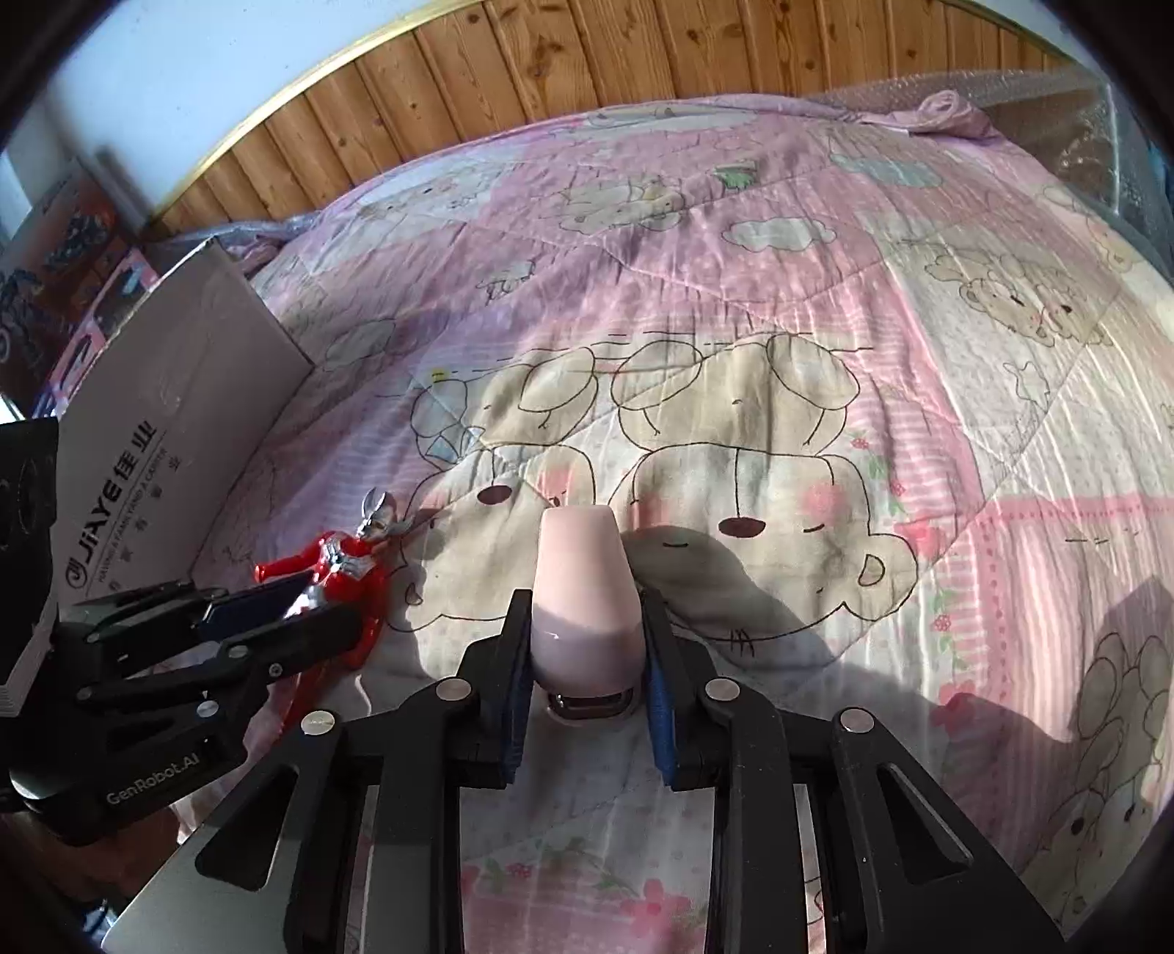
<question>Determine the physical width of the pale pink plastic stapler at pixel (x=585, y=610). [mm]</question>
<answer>24 mm</answer>
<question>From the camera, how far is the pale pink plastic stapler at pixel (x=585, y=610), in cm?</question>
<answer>9.1 cm</answer>
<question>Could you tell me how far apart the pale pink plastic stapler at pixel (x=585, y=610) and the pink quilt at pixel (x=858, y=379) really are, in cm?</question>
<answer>13.9 cm</answer>
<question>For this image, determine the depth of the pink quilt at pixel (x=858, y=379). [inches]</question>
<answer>5.9 in</answer>
